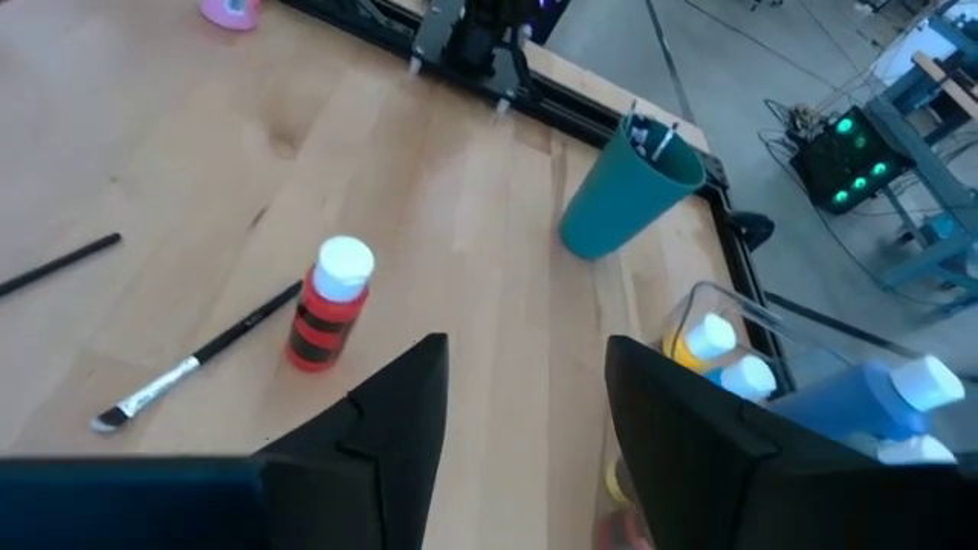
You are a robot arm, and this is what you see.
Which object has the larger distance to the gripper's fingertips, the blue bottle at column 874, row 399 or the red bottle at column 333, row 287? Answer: blue bottle
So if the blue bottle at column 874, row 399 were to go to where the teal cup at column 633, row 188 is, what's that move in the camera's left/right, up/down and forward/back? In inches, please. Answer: left 4.7, then up 5.7, then forward 3.9
